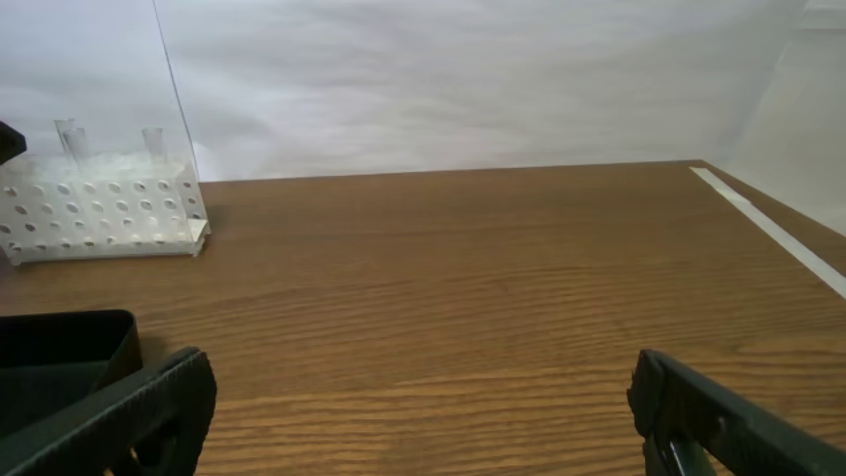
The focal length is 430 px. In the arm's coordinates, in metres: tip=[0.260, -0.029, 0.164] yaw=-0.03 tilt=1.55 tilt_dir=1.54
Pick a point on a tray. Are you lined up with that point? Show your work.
Tray: pixel (60, 347)
Going straight down, the gripper lands: below the image
Gap right in the image ~ -0.266 m
Gap up in the image ~ 0.159 m
Image right, in the arm's axes = (cos(yaw), sin(yaw)) = (cos(-0.03), sin(-0.03)) = (1.000, -0.030)
Image up, in the arm's axes = (-sin(yaw), cos(yaw)) = (0.030, 1.000)
Move = gap right * image right + gap up * image up = -0.266 * (1.000, -0.030) + 0.159 * (0.030, 1.000) = (-0.261, 0.167) m
New position = tip + move = (0.260, -0.029) + (-0.261, 0.167) = (-0.001, 0.138) m
Distance to move = sqrt((-0.261)**2 + 0.167**2) = 0.310 m
Lined up (within 0.02 m)? 0.310 >= 0.02, so no
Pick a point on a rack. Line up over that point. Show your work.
Rack: pixel (99, 213)
Going straight down, the gripper lands: below the image
Gap right in the image ~ -0.309 m
Gap up in the image ~ 0.291 m
Image right, in the arm's axes = (cos(yaw), sin(yaw)) = (cos(-0.03), sin(-0.03)) = (1.000, -0.030)
Image up, in the arm's axes = (-sin(yaw), cos(yaw)) = (0.030, 1.000)
Move = gap right * image right + gap up * image up = -0.309 * (1.000, -0.030) + 0.291 * (0.030, 1.000) = (-0.300, 0.300) m
New position = tip + move = (0.260, -0.029) + (-0.300, 0.300) = (-0.040, 0.271) m
Distance to move = sqrt((-0.300)**2 + 0.300**2) = 0.424 m
Lined up to begin with (within 0.02 m)? 0.424 >= 0.02, so no
